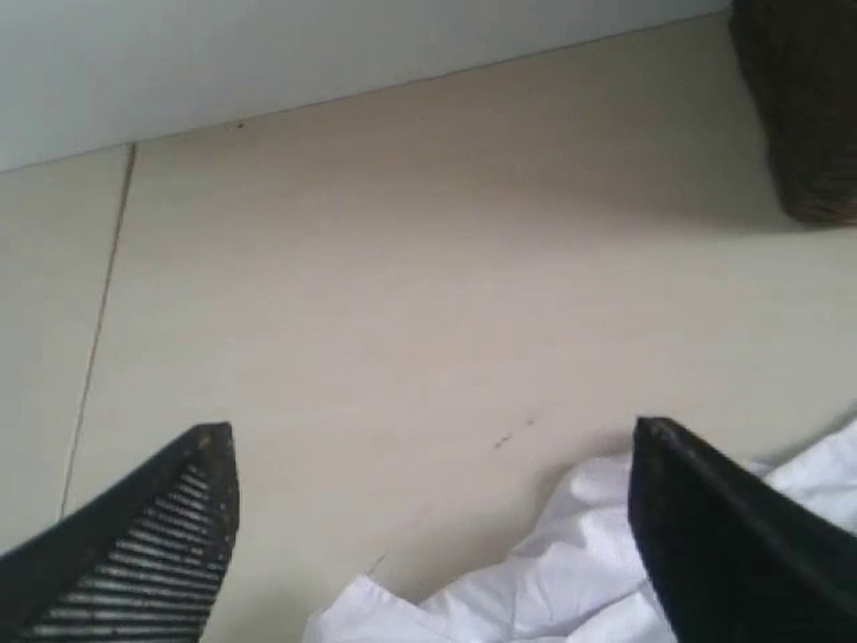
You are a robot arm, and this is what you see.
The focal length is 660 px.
[INFO] the shirt seen at 576,583 L/R: Right
[INFO] the basket seen at 804,109 left/right of gripper: Right
[INFO] Gripper-view vertical move to the shirt seen at 576,583: Down
